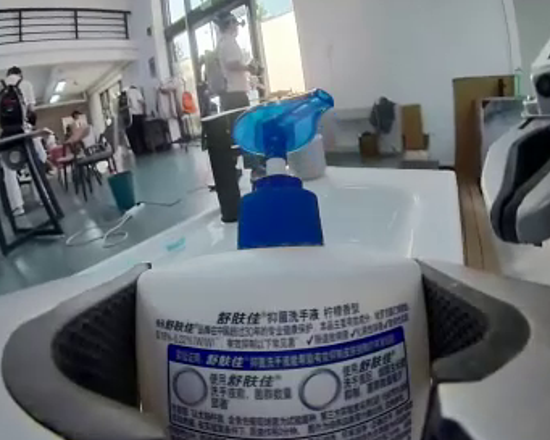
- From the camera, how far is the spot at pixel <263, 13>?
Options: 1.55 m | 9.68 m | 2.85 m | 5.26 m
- 2.85 m
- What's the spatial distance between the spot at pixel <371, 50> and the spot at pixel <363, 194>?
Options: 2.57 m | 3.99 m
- 2.57 m
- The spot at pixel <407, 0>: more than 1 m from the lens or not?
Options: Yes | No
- Yes
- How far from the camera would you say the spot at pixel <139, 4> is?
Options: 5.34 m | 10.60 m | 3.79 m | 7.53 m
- 3.79 m
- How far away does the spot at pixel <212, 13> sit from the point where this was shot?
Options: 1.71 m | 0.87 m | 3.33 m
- 3.33 m
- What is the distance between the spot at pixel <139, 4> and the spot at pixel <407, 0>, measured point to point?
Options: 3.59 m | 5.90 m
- 5.90 m
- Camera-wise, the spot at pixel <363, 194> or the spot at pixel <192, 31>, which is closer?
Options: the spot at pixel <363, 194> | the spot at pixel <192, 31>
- the spot at pixel <363, 194>
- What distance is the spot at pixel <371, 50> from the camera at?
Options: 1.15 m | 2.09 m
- 2.09 m
